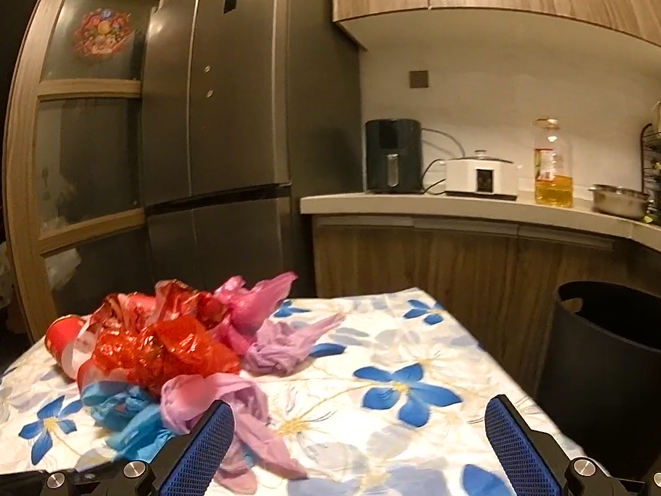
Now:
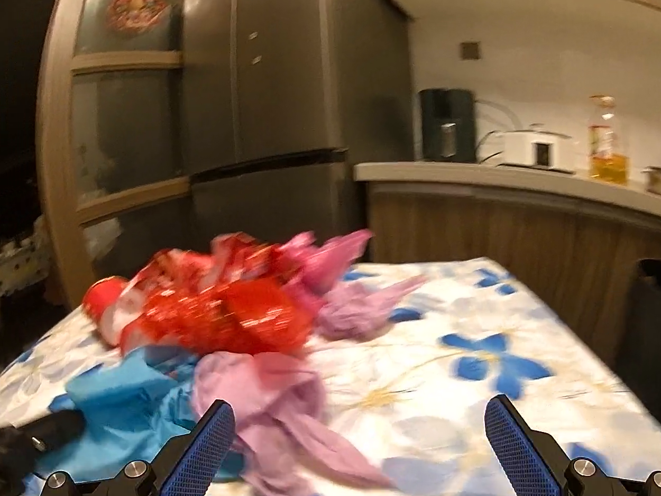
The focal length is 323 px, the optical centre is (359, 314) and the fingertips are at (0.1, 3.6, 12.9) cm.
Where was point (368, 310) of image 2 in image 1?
[289, 348]
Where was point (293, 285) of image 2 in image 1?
[224, 326]
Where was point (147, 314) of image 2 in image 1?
[100, 350]
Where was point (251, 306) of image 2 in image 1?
[180, 350]
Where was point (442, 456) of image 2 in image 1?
[343, 476]
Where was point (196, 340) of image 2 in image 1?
[139, 378]
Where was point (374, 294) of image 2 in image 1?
[295, 333]
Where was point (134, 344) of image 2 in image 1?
[90, 380]
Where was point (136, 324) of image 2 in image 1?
[91, 363]
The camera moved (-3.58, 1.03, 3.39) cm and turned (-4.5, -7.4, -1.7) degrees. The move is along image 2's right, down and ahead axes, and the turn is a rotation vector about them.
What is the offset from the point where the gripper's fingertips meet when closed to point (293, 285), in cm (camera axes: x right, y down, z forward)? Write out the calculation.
In image 1: (224, 326)
Lens distortion: too large to triangulate
Depth ~ 29.6 cm
Right of the camera = (x - centre x) * depth / focal length = (293 - 359) * 29.6 / 323 = -6.0 cm
Down from the camera = (y - centre y) * depth / focal length = (285 - 314) * 29.6 / 323 = -2.7 cm
Offset = (right, down, depth) - fingertips = (-6.0, -2.7, 29.6) - (0.1, 3.6, 12.9) = (-6.1, -6.3, 16.7) cm
Would closing now pinch that exact spot? no
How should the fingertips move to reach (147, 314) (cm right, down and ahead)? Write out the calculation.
In image 1: (100, 350)
Lens distortion: too large to triangulate
Depth ~ 19.7 cm
Right of the camera ~ -15.3 cm
Down from the camera ~ 0.0 cm
Offset = (right, down, depth) - fingertips = (-15.3, 0.0, 19.7) - (0.1, 3.6, 12.9) = (-15.4, -3.6, 6.8) cm
Would closing now pinch that exact spot? no
